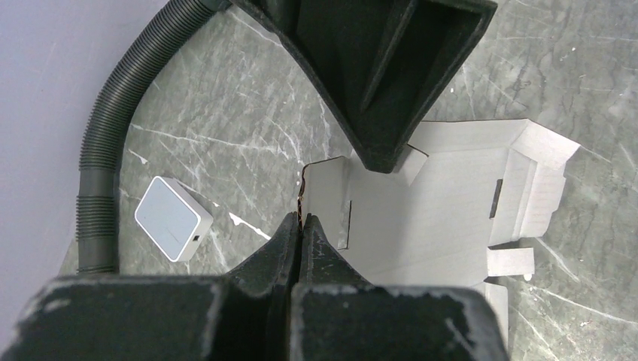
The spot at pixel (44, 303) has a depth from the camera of 3.3 centimetres.
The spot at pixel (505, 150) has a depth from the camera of 21.5 centimetres.
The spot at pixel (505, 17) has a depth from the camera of 29.1 centimetres.
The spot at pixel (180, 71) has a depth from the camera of 46.6 centimetres.
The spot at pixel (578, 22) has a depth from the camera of 26.7 centimetres.
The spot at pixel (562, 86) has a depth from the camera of 26.5 centimetres.
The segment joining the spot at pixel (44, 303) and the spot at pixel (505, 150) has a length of 24.0 centimetres.
